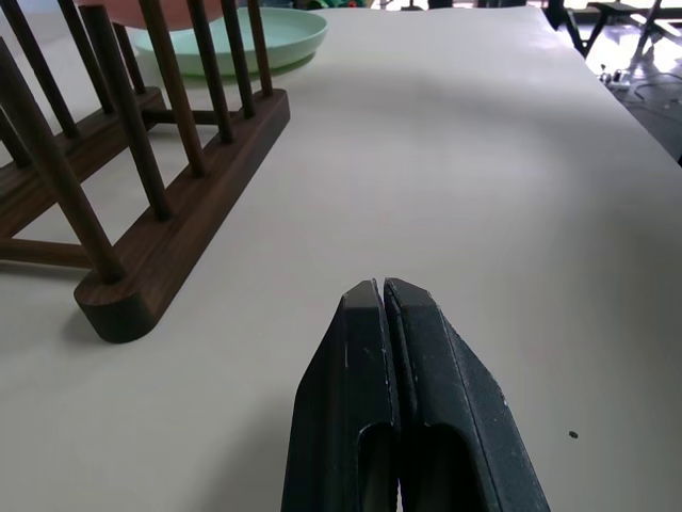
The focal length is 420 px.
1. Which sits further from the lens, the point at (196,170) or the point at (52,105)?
point at (52,105)
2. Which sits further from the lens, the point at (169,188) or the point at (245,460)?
point at (169,188)
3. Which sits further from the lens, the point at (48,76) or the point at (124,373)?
point at (48,76)
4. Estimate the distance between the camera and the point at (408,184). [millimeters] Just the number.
229
